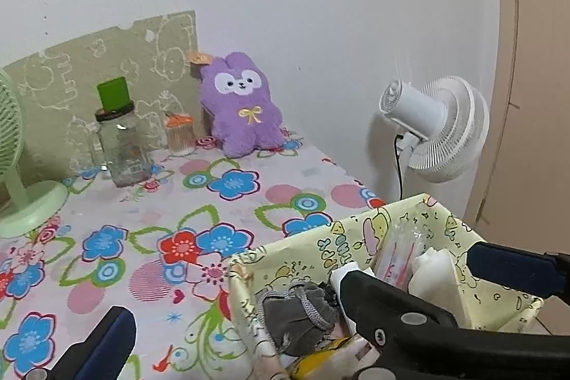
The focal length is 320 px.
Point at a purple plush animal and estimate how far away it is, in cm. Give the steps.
Location: (234, 88)
Edge pixels: (211, 115), (269, 94)
Span in the image = sqrt((269 - 211)^2 + (115 - 94)^2) = 62 px
Real span ≈ 11.7 cm
Distance from the camera = focal length * real span / span in the image = 320 * 11.7 / 62 = 60.4 cm
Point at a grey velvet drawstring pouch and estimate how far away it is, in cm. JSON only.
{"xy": [297, 316], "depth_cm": 22.4}
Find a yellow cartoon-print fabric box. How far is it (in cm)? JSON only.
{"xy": [311, 254], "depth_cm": 24.2}
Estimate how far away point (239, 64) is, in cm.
58.0
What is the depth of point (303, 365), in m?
0.177
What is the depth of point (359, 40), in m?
0.680
